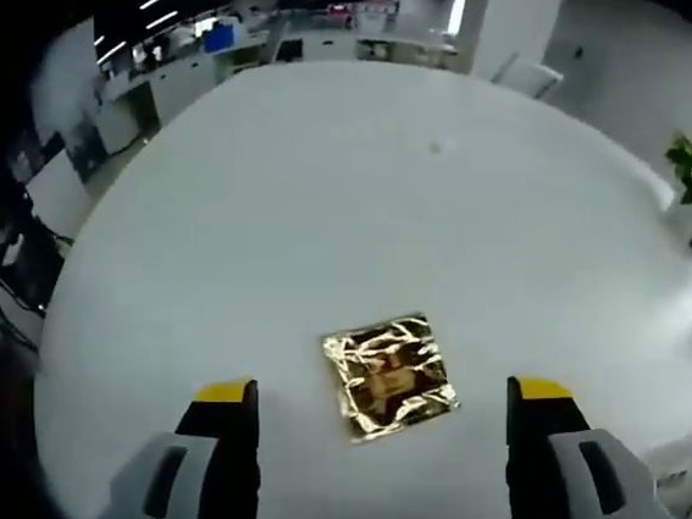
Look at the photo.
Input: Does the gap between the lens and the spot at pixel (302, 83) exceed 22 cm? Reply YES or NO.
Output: YES
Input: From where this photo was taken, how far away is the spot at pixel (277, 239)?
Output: 19.2 cm
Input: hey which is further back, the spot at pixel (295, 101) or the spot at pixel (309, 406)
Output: the spot at pixel (295, 101)
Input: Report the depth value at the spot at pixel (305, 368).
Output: 13.6 cm
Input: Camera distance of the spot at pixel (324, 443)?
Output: 11.1 cm
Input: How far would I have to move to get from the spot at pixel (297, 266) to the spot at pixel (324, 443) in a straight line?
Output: 11.5 cm
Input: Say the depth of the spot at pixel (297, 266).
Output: 17.7 cm
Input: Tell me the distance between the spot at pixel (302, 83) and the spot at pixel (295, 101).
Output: 12.9 cm
